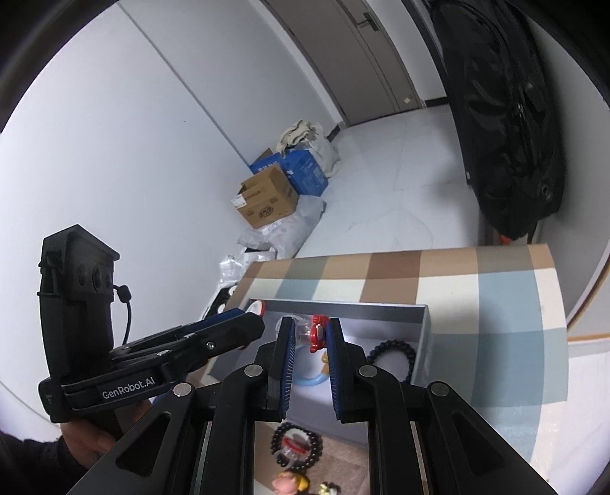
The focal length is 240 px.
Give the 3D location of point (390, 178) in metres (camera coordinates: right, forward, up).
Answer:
(0.429, 1.158, 0.462)

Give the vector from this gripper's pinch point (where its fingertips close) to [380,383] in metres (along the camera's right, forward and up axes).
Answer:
(0.023, -0.058, -0.005)

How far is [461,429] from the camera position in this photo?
1.95 inches

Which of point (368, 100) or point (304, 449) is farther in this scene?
point (368, 100)

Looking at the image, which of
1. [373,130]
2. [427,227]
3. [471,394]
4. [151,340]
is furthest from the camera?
[373,130]

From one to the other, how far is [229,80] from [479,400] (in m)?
1.767

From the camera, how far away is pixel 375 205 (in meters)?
1.073

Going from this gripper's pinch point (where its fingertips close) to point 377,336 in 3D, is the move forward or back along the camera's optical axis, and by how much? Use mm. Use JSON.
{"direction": "forward", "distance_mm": 68}

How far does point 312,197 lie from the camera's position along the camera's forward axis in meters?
1.238

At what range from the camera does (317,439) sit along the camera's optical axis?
0.526ft

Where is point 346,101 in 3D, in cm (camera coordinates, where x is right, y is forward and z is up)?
(35.8, 195.9, 166.8)

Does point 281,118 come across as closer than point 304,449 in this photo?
No

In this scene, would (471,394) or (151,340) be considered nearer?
(471,394)

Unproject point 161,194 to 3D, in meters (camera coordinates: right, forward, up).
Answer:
(-0.685, 0.880, 0.322)

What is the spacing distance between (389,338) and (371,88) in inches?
94.77

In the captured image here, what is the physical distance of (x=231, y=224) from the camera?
1205 millimetres

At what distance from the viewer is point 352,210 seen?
1140mm

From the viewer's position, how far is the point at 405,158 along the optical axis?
1226 mm

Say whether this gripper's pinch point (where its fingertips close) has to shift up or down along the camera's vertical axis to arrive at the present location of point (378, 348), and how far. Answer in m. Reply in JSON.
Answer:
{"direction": "down", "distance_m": 0.038}

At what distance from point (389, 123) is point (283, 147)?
1112 millimetres

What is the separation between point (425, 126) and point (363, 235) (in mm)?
1193

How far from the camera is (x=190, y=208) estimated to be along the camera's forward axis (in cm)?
100.8

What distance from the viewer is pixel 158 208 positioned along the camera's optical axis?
34.53 inches

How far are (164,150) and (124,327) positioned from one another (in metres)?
0.830

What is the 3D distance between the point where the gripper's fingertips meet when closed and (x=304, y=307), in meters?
0.081

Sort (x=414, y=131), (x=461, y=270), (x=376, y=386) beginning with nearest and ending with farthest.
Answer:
(x=376, y=386) < (x=461, y=270) < (x=414, y=131)

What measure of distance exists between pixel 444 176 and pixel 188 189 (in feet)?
4.088
